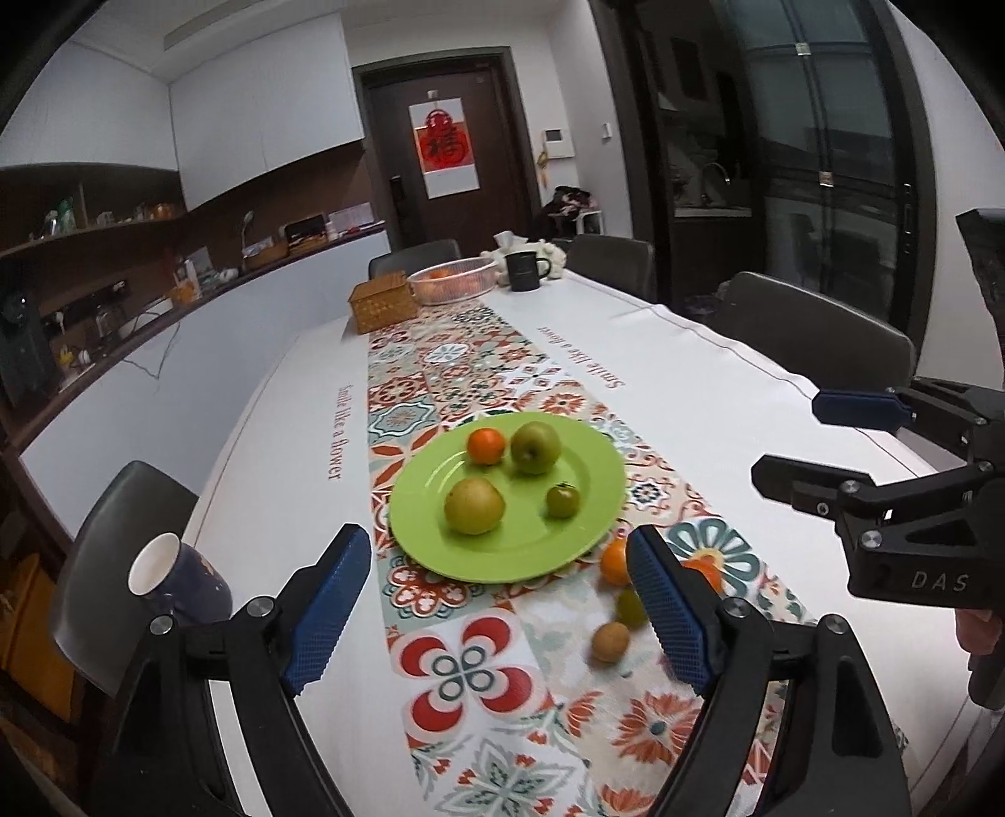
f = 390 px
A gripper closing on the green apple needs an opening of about 48mm.
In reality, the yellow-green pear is 50mm wide.
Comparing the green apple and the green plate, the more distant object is the green apple.
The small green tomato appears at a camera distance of 313mm.
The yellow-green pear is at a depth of 297mm.
